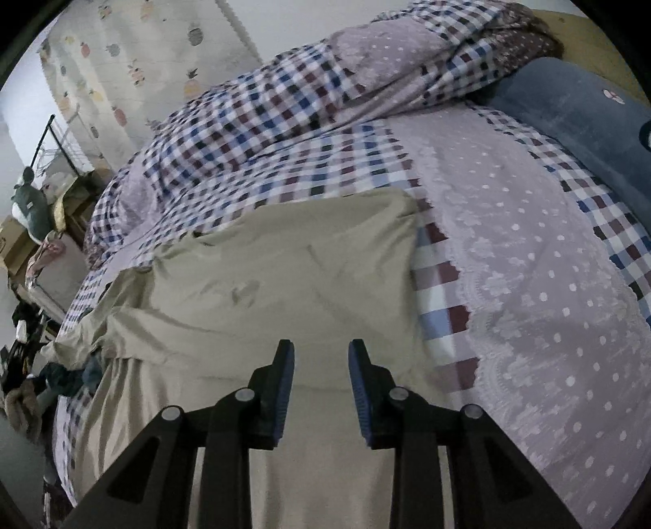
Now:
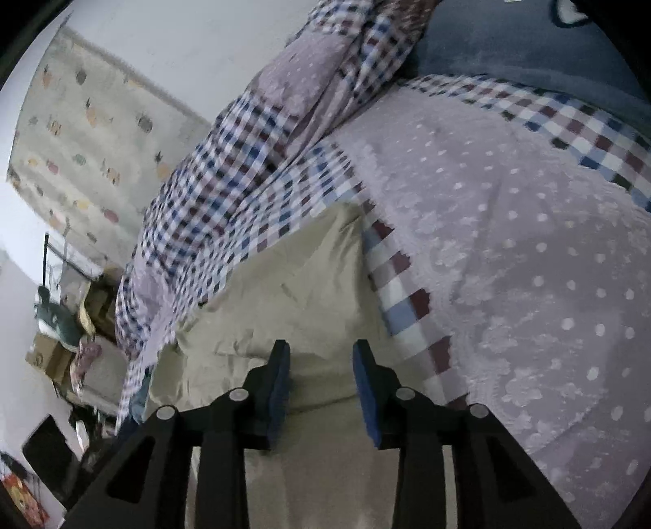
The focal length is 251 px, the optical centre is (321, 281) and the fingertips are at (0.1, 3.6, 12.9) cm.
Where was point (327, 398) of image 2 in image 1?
[338, 386]
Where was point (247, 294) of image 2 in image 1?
[259, 242]
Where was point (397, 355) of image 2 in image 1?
[427, 360]
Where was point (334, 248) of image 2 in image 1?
[384, 232]
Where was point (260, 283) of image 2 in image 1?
[279, 236]
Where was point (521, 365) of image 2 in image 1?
[531, 402]
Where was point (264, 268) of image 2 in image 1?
[288, 221]
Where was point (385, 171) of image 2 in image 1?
[446, 180]
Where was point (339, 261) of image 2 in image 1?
[388, 249]
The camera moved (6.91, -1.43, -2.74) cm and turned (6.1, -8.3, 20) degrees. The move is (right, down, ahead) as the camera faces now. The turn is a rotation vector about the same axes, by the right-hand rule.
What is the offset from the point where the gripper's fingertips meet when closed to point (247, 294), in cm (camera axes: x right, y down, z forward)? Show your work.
Same point in image 1: (259, 242)
Lens distortion: small
With the camera's turn undone = (259, 242) rotated by (-6.1, 8.3, -20) degrees = (291, 286)
Disparity in x = 291 - 247 = 44 px
Pixels from centre = 291 - 321 = -30 px
Depth = (focal length * move right - pixels from centre * move ahead) / disparity = (251 * 6.91 - (-30) * (-2.74)) / 44 = (1734.41 - 82.2) / 44 = 1652.21 / 44 = 37.6 cm
Right of the camera ~ -11.4 cm
Down from the camera ~ 2.0 cm
From the fingertips = (right, down, depth) - fingertips = (-11.4, 2.0, 37.6) - (0.1, 3.6, 12.9) = (-11.5, -1.6, 24.7) cm
Between the fingers? no
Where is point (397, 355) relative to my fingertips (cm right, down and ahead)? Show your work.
Same point in image 1: (427, 360)
Lens distortion: too large to triangulate
Estimated depth ~ 18.7 cm
Right of the camera ~ 6.0 cm
Down from the camera ~ 5.8 cm
From the fingertips = (right, down, depth) - fingertips = (6.0, 5.8, 18.7) - (0.1, 3.6, 12.9) = (5.9, 2.2, 5.8) cm
Between the fingers? no
